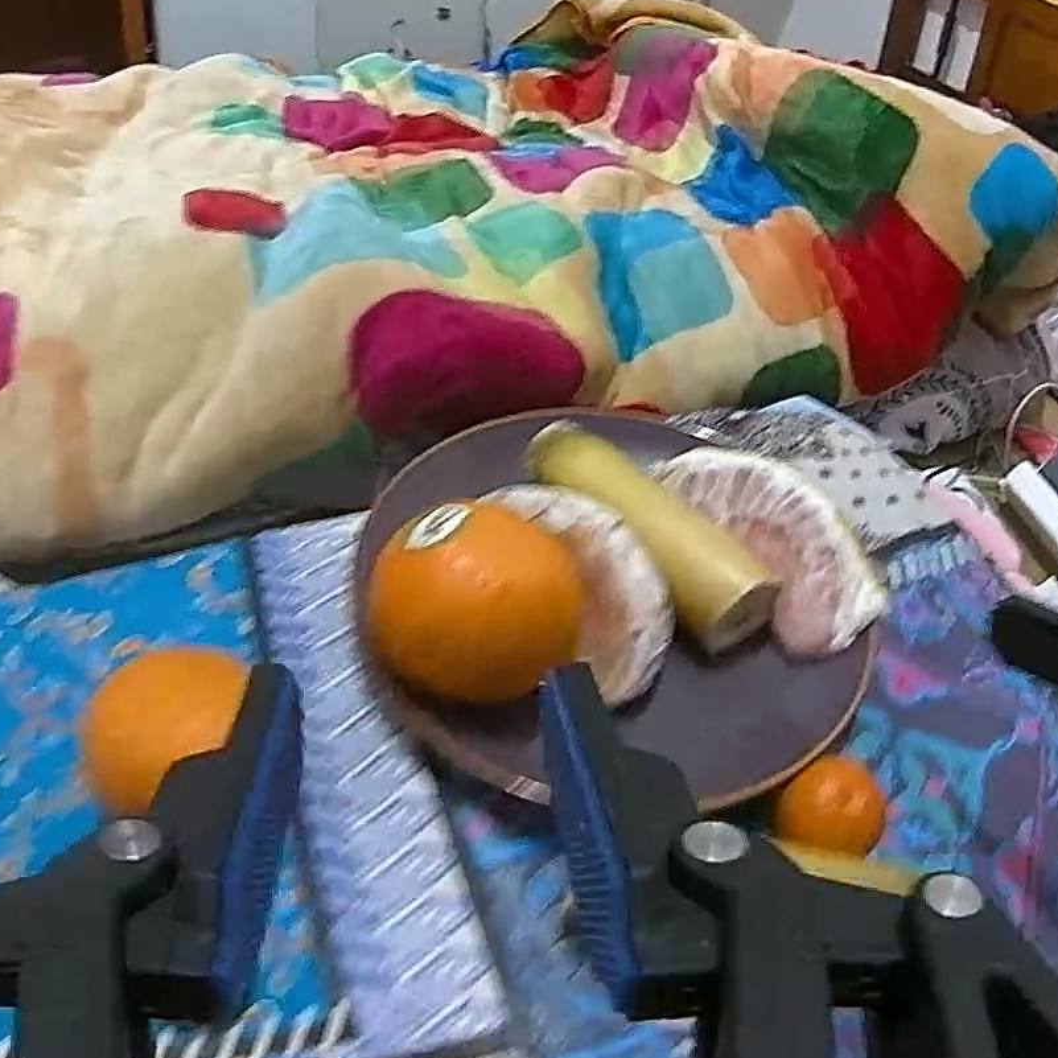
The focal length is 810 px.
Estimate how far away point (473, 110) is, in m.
0.939
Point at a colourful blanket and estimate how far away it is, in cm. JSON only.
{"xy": [37, 318], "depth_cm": 47.8}
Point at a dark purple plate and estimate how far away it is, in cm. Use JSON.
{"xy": [741, 717], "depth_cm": 25.5}
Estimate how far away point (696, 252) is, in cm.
60.0
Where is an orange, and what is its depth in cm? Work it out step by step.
Location: (477, 599)
Endpoints: (367, 587), (580, 619)
Size in the image = √((580 − 367)² + (619 − 587)²) = 215 px
True size ≈ 6.6 cm
Distance from the camera = focal length × true size / size in the image = 810 × 6.6 / 215 = 24.9 cm
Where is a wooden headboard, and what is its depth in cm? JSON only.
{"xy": [976, 32], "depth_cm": 111.7}
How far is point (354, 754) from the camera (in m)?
0.254
